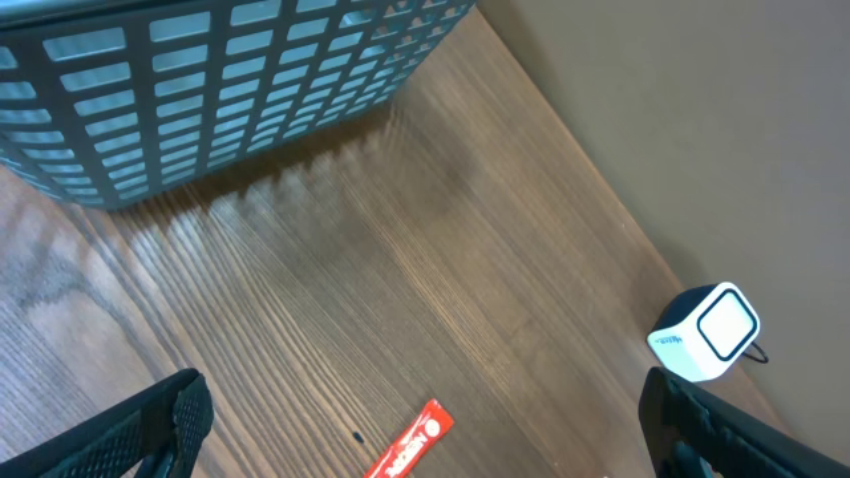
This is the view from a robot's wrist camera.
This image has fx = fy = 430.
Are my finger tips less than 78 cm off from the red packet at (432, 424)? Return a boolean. true
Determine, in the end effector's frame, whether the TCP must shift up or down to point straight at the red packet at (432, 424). down
